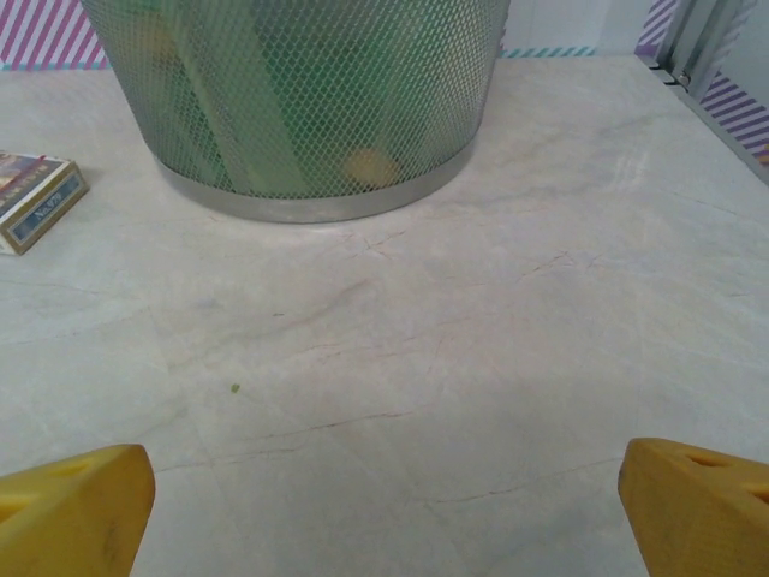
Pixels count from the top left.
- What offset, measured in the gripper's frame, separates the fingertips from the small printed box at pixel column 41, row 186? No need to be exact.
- left 0.18 meters / up 0.01 meters / forward 0.17 meters
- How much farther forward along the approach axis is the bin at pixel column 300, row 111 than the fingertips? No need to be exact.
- about 0.15 meters
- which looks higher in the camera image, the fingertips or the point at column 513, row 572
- the fingertips
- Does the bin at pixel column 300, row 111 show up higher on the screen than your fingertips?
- yes
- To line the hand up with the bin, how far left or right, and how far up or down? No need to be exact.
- left 0.04 meters / up 0.05 meters
